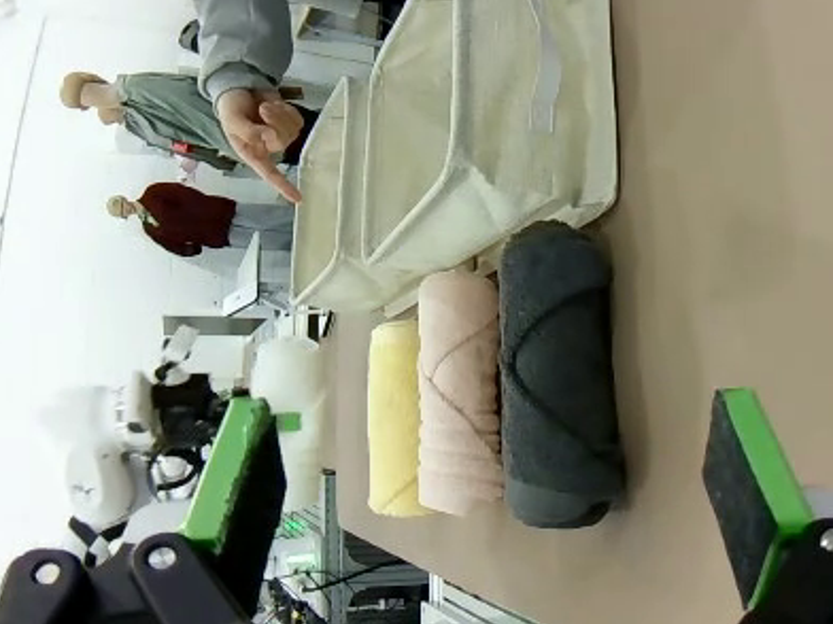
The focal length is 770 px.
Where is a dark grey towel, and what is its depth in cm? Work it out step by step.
Location: (559, 423)
Edges: (547, 223), (568, 528)
Apparent size = sqrt((568 - 547)^2 + (528 - 223)^2) = 306 px
True size ≈ 20.7 cm
Distance from the camera = focal length * true size / apparent size = 770 * 20.7 / 306 = 52.1 cm
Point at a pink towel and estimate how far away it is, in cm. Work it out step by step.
Location: (460, 327)
Edges: (461, 272), (461, 514)
Apparent size = 514 - 272 = 242 px
True size ≈ 21.3 cm
Distance from the camera = focal length * true size / apparent size = 770 * 21.3 / 242 = 67.8 cm
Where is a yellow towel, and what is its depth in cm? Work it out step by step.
Location: (394, 347)
Edges: (388, 323), (397, 516)
Apparent size = sqrt((397 - 388)^2 + (516 - 323)^2) = 193 px
True size ≈ 20.8 cm
Distance from the camera = focal length * true size / apparent size = 770 * 20.8 / 193 = 83.0 cm
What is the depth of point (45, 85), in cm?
481.1
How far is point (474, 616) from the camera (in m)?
1.01
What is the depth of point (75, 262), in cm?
460.9
